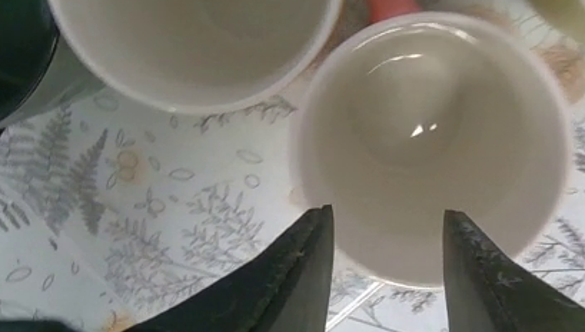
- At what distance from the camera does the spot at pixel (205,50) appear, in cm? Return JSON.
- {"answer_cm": 24}
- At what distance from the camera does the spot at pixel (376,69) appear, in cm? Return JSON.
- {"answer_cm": 23}
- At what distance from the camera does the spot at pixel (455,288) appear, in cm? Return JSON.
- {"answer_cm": 12}
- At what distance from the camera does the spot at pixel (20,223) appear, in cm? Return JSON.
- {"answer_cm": 30}
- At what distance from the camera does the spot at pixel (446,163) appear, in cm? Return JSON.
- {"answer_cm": 22}
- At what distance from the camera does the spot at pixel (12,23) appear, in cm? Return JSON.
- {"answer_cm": 28}
